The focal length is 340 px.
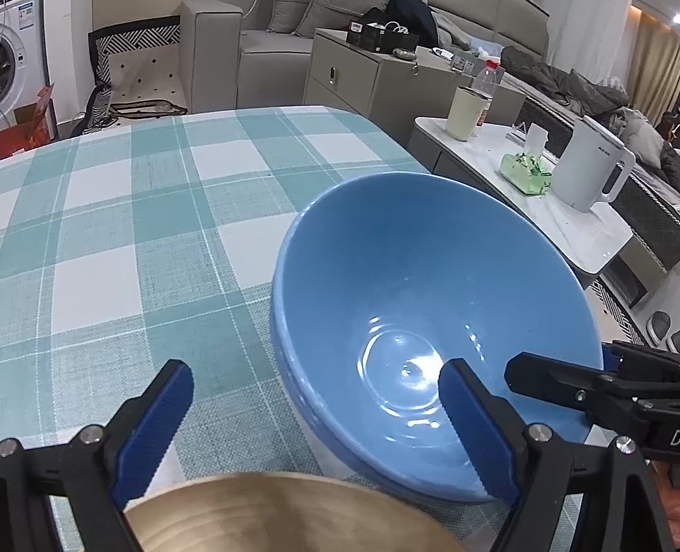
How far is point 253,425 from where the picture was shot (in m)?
0.181

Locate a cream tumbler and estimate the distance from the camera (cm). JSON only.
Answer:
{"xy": [464, 116], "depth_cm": 74.0}

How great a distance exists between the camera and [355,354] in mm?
195

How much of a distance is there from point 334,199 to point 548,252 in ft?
0.432

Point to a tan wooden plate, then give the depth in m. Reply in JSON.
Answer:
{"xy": [276, 548], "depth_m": 0.127}

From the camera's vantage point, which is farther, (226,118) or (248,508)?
(226,118)

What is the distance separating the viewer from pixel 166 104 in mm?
1384

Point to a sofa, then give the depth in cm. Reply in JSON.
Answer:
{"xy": [272, 74], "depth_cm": 119.1}

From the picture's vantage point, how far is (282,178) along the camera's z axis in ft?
1.139

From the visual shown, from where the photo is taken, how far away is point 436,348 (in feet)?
0.696

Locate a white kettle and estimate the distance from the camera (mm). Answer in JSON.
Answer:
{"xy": [591, 166], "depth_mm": 645}

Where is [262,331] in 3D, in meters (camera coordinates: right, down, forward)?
(-0.052, 0.038, 0.224)

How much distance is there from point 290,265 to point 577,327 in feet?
0.520

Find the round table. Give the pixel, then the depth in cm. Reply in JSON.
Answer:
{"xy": [60, 255], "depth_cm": 21.8}

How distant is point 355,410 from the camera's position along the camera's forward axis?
0.579 feet

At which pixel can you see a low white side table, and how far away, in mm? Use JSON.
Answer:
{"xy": [573, 225], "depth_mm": 651}

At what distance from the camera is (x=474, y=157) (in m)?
0.736

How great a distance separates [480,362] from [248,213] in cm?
23.1

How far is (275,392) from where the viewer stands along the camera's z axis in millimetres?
198

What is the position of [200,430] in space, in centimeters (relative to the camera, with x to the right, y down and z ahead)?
(-7.9, 9.0, 17.0)

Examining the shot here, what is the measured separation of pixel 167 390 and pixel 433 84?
101.2 cm

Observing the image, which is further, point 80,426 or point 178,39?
point 178,39

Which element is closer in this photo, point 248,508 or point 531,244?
point 248,508
